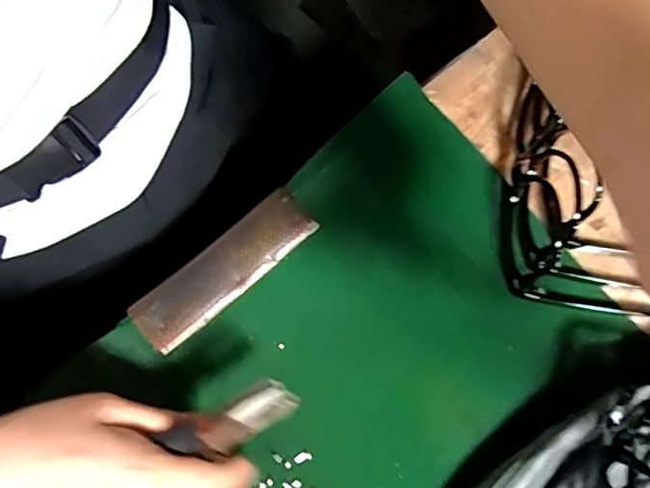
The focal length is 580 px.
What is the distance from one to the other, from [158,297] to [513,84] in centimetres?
25.5

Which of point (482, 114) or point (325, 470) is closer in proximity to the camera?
point (325, 470)

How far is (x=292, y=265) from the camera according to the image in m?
0.351

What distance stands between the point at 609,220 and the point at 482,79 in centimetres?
11.7

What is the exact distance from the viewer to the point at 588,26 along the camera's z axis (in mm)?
160

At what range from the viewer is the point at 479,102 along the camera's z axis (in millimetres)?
373

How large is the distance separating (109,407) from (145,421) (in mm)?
18

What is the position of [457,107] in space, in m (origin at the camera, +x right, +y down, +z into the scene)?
(0.085, -0.087, 0.376)

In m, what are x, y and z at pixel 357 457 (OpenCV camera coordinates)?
(0.018, 0.120, 0.328)

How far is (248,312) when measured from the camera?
34.7 cm

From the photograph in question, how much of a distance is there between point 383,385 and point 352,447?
1.52 inches

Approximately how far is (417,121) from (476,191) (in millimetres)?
57

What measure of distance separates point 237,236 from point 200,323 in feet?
0.182

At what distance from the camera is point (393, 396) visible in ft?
1.094

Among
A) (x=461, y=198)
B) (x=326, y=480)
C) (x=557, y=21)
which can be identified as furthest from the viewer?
(x=461, y=198)

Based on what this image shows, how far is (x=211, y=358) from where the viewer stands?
341 mm

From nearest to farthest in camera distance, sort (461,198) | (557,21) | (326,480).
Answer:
(557,21) → (326,480) → (461,198)

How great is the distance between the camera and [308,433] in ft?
1.086

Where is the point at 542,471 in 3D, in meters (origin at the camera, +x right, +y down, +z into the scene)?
(0.112, 0.118, 0.304)

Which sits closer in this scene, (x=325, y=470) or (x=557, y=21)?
(x=557, y=21)

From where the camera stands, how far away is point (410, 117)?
366mm

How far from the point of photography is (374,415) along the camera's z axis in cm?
33.2
